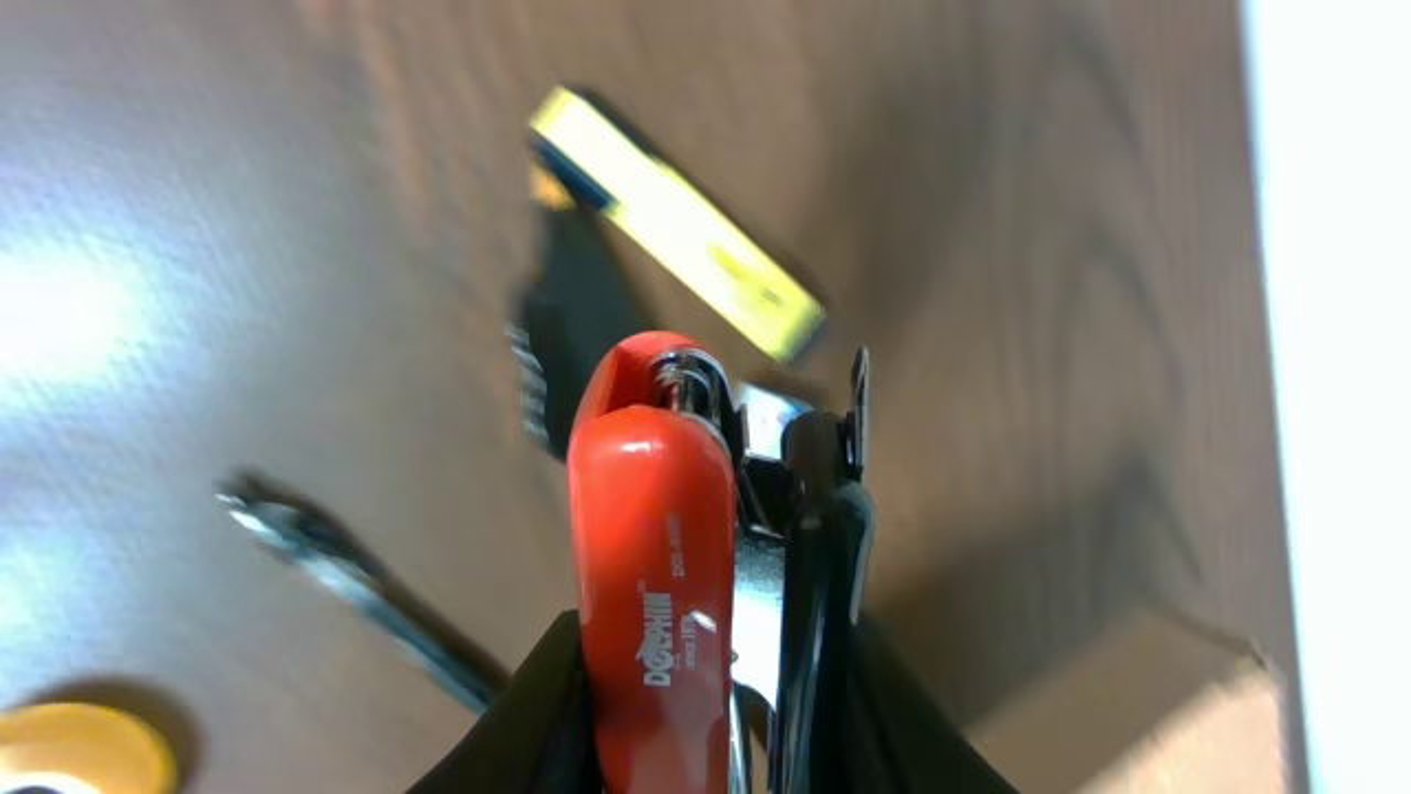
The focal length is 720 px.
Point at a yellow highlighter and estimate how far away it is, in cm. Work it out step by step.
Position in the image: (609, 173)
Opposite edges: (650, 254), (700, 192)
Size in pixels = √((700 − 650)² + (254 − 192)²) = 80 px
Real size ≈ 2.5 cm
Depth = focal length × real size ÷ size in pixels = 720 × 2.5 ÷ 80 = 22.5 cm
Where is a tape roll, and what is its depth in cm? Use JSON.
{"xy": [80, 748], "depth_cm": 21.0}
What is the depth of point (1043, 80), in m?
0.278
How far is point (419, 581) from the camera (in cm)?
24.5
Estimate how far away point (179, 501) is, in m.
0.216
